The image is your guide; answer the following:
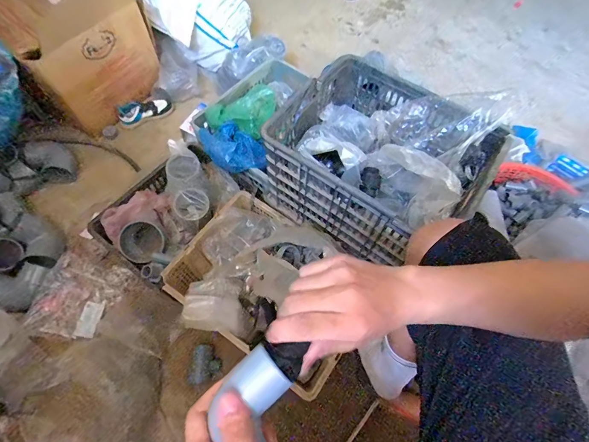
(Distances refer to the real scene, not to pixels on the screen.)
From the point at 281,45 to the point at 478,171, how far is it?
0.971 m

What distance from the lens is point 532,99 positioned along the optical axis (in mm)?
1569

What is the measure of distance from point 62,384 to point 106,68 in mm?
1055

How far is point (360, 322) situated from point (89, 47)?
1334 mm

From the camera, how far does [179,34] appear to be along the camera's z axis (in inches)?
49.91

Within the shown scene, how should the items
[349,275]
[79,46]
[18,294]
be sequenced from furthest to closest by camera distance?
[79,46] → [18,294] → [349,275]

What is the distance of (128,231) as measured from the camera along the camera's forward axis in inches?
35.28

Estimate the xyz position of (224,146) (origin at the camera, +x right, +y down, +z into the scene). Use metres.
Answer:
(-0.211, -0.225, 0.938)

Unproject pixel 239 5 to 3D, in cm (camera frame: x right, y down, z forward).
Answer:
(-23.6, -92.9, 134.4)

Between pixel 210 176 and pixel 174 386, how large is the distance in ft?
2.079

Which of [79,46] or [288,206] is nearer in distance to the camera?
[288,206]

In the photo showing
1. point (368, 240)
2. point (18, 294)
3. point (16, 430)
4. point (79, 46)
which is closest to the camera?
point (368, 240)

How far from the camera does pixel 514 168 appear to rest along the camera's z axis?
1.107 metres

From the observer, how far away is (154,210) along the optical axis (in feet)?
3.149

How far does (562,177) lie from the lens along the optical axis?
1.199m

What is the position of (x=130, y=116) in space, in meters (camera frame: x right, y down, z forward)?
(-0.666, -0.424, 1.269)

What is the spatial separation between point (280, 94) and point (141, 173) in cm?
61.1

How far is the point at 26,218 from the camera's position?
3.161 feet

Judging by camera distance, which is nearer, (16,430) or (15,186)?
(16,430)

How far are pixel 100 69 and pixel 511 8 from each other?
2150 mm

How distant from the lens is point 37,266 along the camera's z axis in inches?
36.68

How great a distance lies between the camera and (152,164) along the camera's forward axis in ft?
3.922

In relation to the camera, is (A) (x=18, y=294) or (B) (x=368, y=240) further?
(A) (x=18, y=294)
